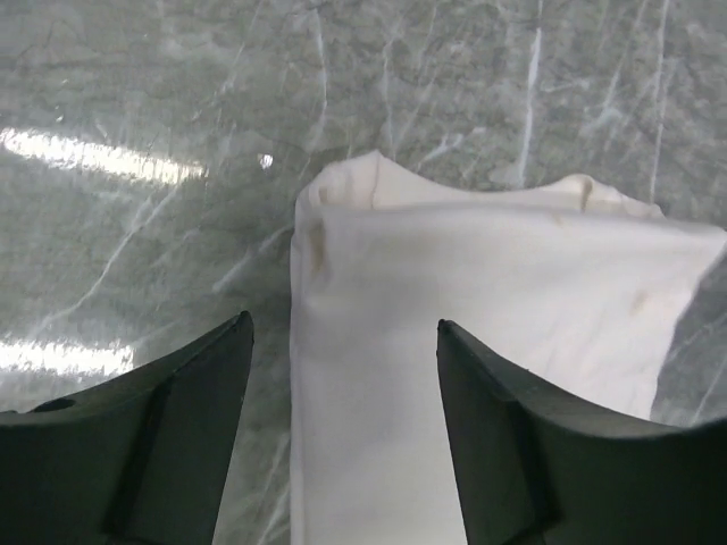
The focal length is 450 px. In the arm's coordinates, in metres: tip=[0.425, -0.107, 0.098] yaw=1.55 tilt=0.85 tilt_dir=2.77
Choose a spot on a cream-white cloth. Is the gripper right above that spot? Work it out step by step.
Cream-white cloth: pixel (571, 277)
Where the gripper would land: (293, 296)
Gap right in the picture: about 0.156 m
Gap up in the picture: about 0.008 m
Picture right, in the arm's axes = (cos(yaw), sin(yaw)) = (cos(1.55), sin(1.55)) = (0.021, 1.000)
Picture up, in the arm's axes = (-sin(yaw), cos(yaw)) = (-1.000, 0.021)
Move = gap right * picture right + gap up * picture up = 0.156 * (0.021, 1.000) + 0.008 * (-1.000, 0.021) = (-0.005, 0.156) m
New position = tip + move = (0.425, -0.107) + (-0.005, 0.156) = (0.420, 0.049) m
Distance to move = sqrt((-0.005)^2 + 0.156^2) = 0.156 m
Lined up (within 0.02 m)? 0.156 >= 0.02, so no
